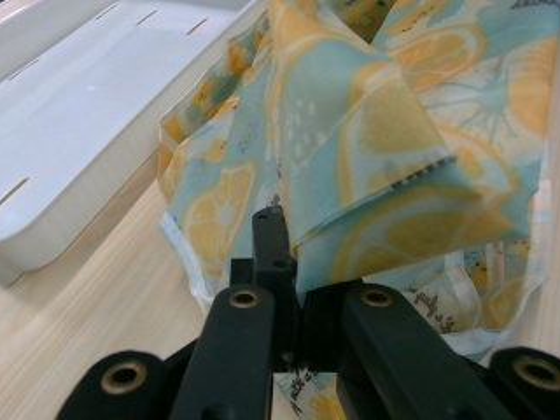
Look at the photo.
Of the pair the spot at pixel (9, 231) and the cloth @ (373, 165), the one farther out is the spot at pixel (9, 231).
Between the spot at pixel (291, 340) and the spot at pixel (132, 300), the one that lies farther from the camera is the spot at pixel (132, 300).
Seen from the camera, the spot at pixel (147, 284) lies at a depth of 7.7 in.
